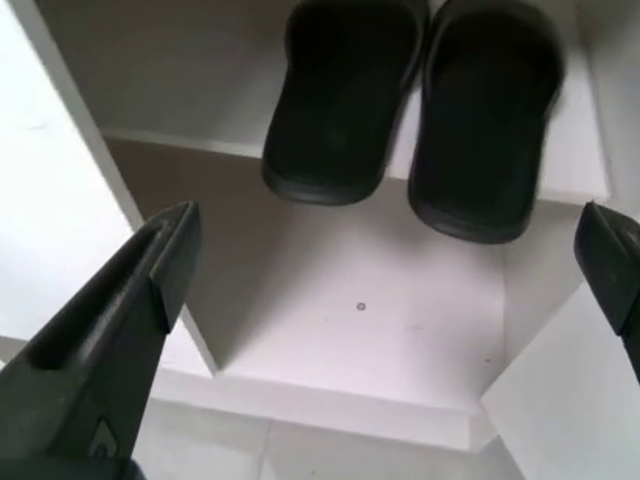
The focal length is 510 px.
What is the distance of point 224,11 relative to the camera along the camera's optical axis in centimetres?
40.1

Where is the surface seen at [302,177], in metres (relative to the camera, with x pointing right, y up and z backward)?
(-0.009, 0.035, -0.285)

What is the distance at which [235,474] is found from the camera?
0.55 meters

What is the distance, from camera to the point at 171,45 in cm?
37.9

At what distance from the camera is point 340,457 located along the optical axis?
1.821 ft

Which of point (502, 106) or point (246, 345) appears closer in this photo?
point (502, 106)

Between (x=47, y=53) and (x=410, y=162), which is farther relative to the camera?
(x=410, y=162)

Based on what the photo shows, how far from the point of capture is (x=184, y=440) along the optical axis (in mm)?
578

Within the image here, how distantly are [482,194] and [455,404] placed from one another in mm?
229

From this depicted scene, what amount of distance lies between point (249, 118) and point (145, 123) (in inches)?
2.68

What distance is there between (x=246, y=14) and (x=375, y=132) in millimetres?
176

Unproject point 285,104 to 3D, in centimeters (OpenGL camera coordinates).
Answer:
(-2.1, 8.2, -31.2)

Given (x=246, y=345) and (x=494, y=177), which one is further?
(x=246, y=345)

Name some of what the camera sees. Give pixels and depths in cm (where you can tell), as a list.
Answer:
- black slippers (469,129): 29.4 cm
- shelf (174,162)

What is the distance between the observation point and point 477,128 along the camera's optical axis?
0.963ft

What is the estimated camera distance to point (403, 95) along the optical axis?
312mm

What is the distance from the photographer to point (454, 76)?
310mm

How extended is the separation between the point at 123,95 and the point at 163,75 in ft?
0.10
